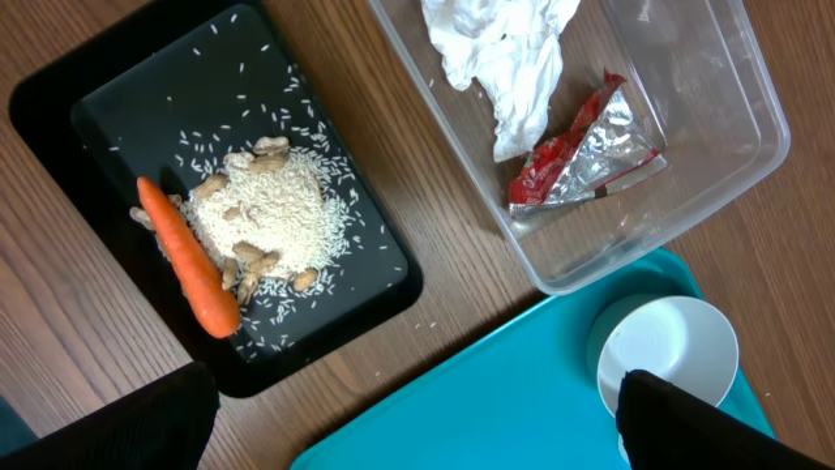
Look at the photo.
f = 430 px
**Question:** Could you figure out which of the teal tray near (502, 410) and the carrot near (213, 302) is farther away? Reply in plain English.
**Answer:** The teal tray is the farther one.

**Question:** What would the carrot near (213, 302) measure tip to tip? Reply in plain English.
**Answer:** around 12.9 cm

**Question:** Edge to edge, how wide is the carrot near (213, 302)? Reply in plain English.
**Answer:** About 2.4 cm.

